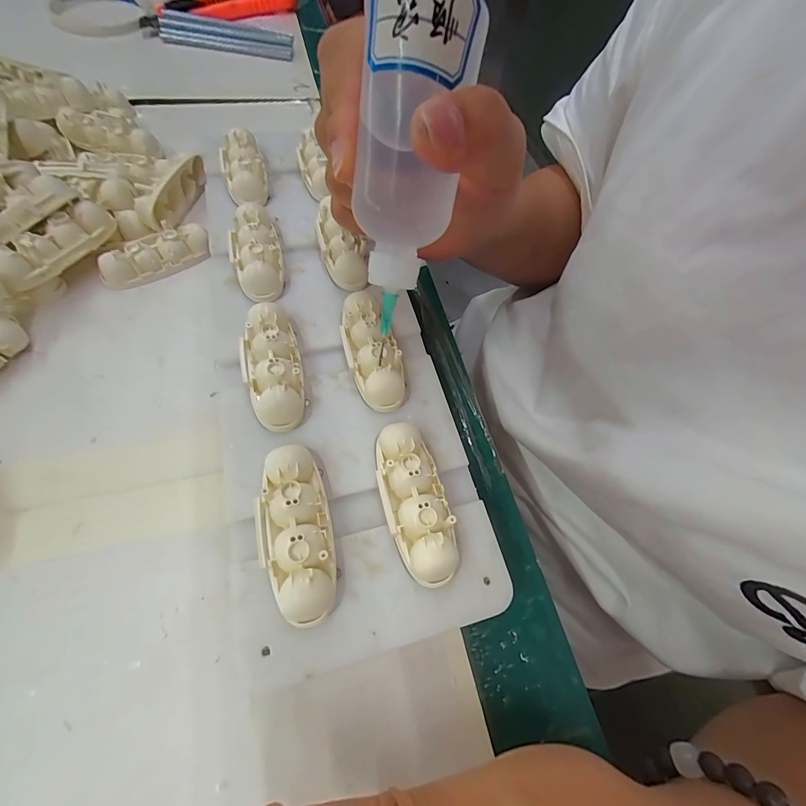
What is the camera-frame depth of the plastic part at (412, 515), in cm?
14.5
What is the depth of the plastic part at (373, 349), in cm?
17.5
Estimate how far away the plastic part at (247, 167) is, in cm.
22.6
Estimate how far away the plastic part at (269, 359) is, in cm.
16.8
